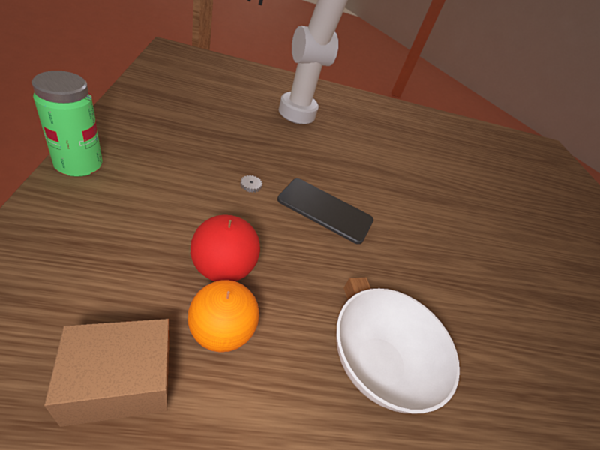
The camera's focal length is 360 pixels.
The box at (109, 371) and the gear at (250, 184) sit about 350 mm from each other.
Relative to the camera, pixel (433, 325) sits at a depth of 429 mm.
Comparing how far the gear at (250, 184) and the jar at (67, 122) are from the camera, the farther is the gear.
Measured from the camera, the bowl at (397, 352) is 435 mm away.
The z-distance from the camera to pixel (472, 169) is 820 mm.
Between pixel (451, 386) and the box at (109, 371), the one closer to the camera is the box at (109, 371).
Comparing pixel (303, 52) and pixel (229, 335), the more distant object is pixel (303, 52).
